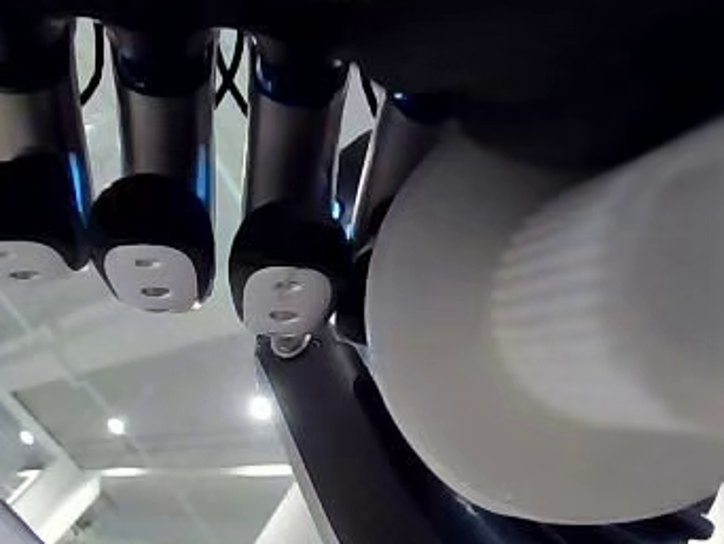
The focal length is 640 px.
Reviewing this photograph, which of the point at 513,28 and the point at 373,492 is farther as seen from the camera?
the point at 373,492

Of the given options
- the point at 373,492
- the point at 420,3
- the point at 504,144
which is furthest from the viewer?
the point at 373,492

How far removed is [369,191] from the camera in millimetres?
110

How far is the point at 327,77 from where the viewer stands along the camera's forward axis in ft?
0.371

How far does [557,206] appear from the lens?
3.24 inches

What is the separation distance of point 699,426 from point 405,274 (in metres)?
0.042

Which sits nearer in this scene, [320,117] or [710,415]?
[710,415]

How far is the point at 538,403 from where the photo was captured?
8.6 cm

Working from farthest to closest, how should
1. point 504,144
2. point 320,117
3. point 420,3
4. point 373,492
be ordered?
point 373,492
point 320,117
point 504,144
point 420,3

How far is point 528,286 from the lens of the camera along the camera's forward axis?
0.284 feet

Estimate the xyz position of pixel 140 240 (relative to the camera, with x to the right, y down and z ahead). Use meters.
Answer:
(-0.044, -0.006, 0.123)

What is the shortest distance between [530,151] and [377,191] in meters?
0.032

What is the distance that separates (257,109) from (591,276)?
2.76 inches

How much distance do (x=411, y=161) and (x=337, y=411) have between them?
0.104 meters

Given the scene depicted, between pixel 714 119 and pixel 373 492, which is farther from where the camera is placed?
pixel 373 492

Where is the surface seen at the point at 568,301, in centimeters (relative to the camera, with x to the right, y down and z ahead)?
(2.5, 0.4, 8.1)

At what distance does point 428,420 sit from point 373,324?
1.5 cm

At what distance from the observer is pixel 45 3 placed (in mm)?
59

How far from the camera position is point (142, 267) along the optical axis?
0.127 meters

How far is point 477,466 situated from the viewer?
0.087 m

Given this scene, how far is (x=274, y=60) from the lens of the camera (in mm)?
100

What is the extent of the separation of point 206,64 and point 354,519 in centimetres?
13.3

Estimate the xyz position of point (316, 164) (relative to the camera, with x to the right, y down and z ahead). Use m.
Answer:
(-0.009, -0.022, 0.129)
